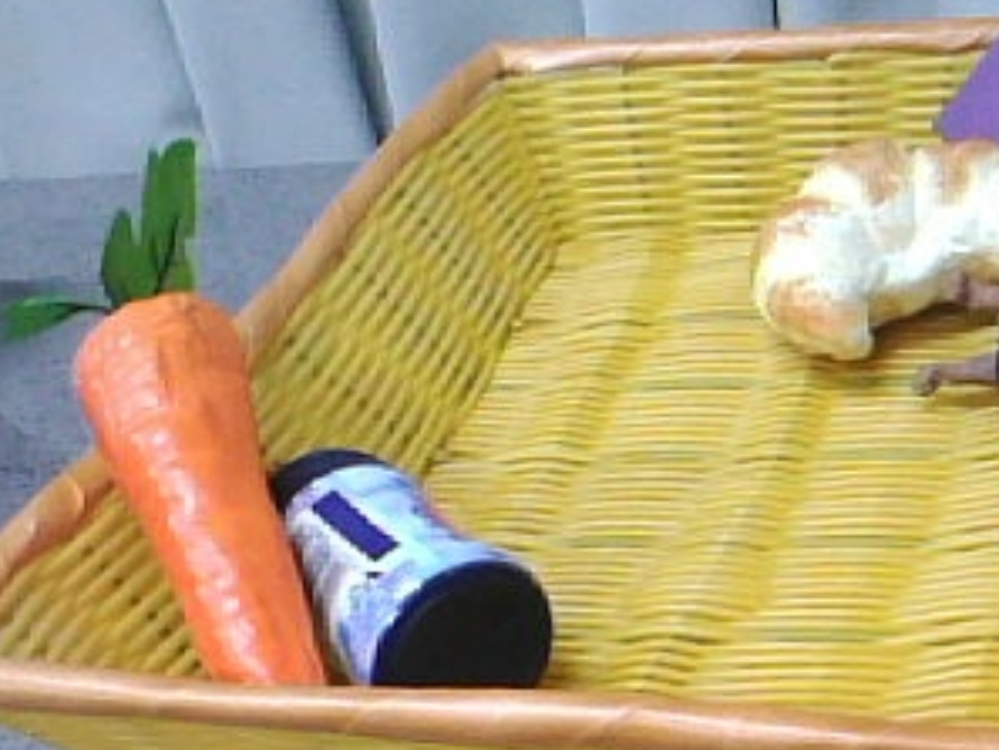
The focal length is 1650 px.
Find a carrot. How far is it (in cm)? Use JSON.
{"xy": [166, 361], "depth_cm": 39.1}
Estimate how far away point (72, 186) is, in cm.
80.5
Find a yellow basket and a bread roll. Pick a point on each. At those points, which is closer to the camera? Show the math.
Yellow basket: pixel (859, 620), depth: about 41.5 cm
Bread roll: pixel (896, 220), depth: about 51.2 cm
Comparison: 41.5 < 51.2
Answer: yellow basket
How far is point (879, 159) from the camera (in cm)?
52.3
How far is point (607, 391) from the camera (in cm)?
53.2
